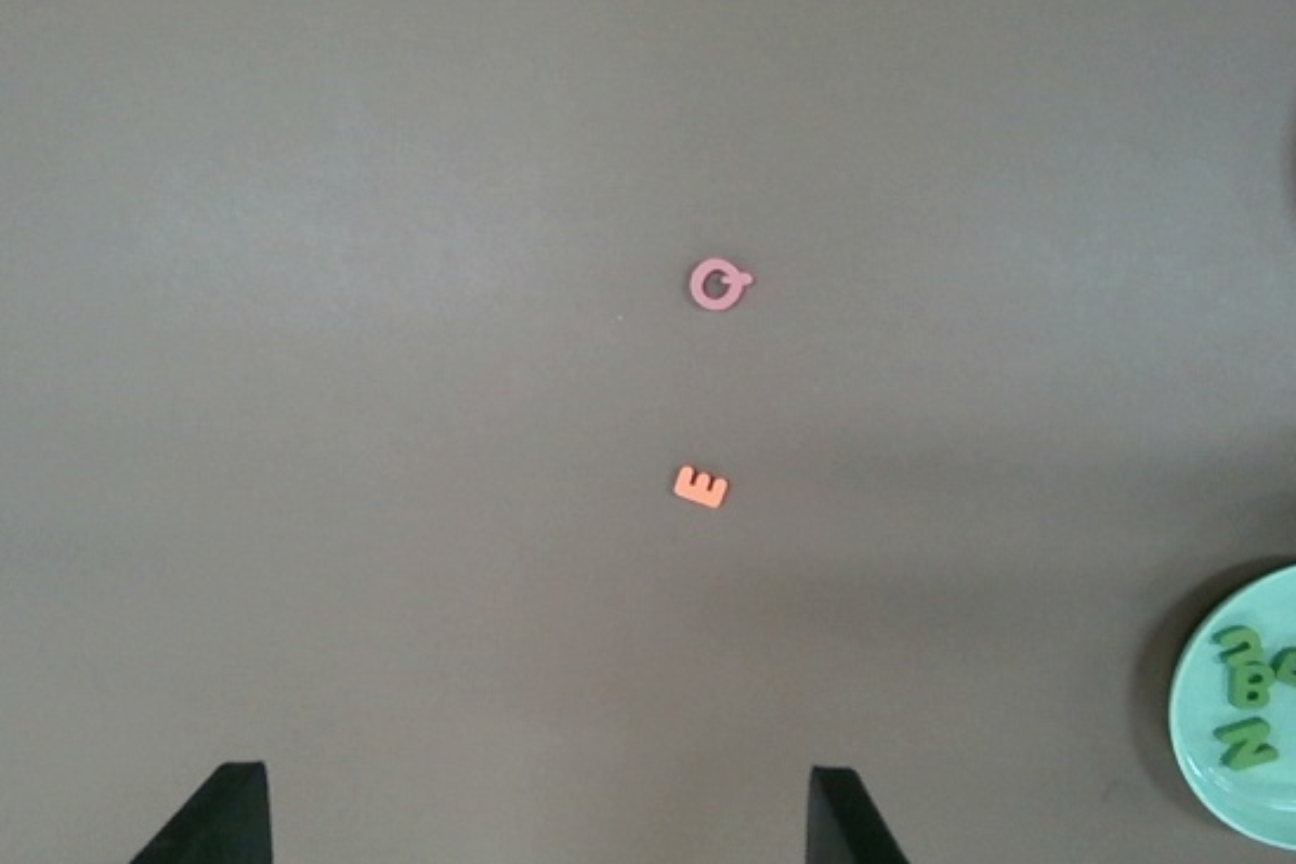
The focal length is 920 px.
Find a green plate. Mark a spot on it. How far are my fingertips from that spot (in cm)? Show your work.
Where the fingertips would meet: pixel (538, 818), depth ≈ 16.4 cm
Green plate: pixel (1257, 692), depth ≈ 60.3 cm
Forward = object depth - fingertip depth = 60.3 - 16.4 = 43.9 cm
Right of the fingertips ≈ 45.0 cm
Down from the fingertips ≈ 8.4 cm
Straight-line distance = sqrt(forward^2 + right^2 + down^2) = sqrt(43.9^2 + 45.0^2 + 8.4^2) = 63.4 cm
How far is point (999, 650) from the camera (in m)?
0.619
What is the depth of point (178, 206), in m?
0.608
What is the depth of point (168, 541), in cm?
64.4
